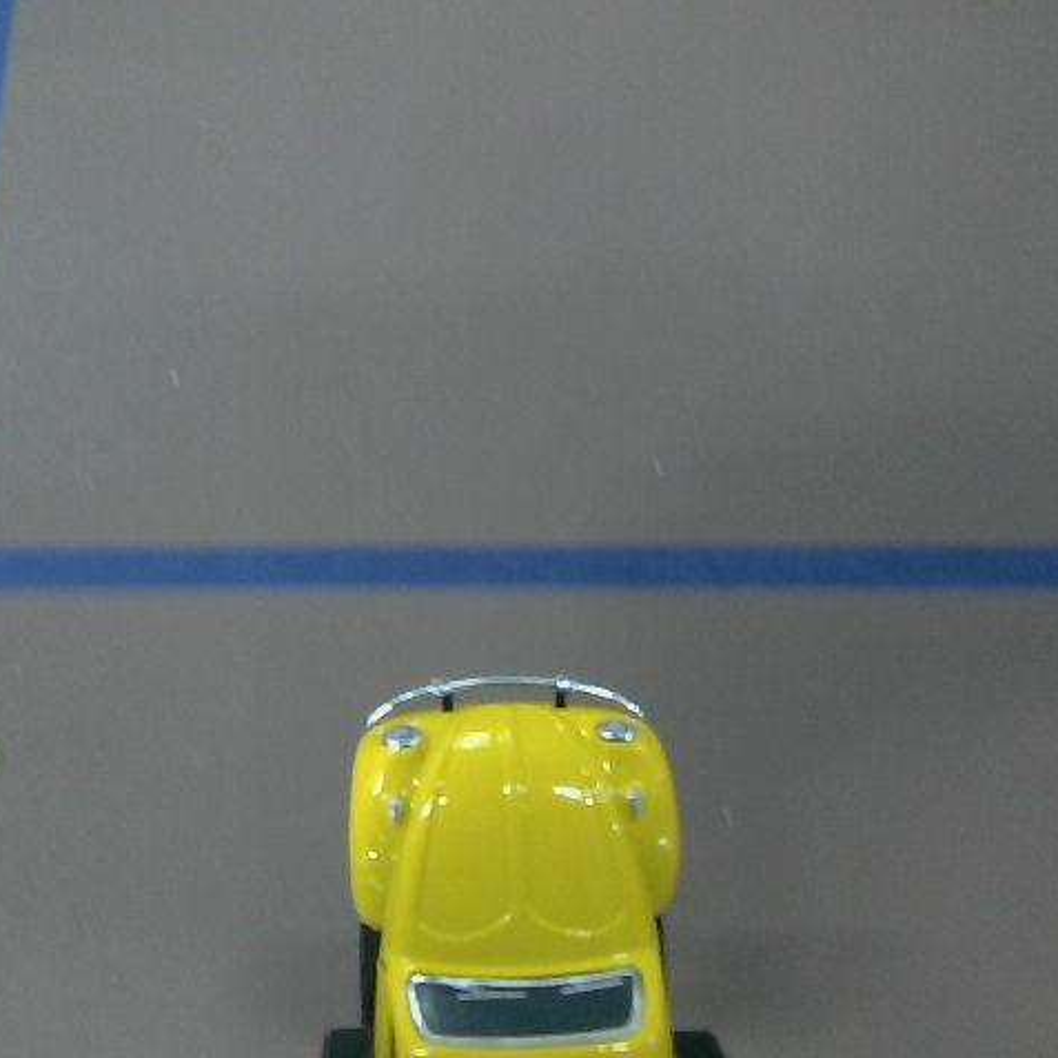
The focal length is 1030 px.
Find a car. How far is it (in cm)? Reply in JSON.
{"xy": [513, 819], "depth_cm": 13.3}
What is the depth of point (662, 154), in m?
0.26
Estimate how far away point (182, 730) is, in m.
0.23
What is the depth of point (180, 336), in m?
0.25
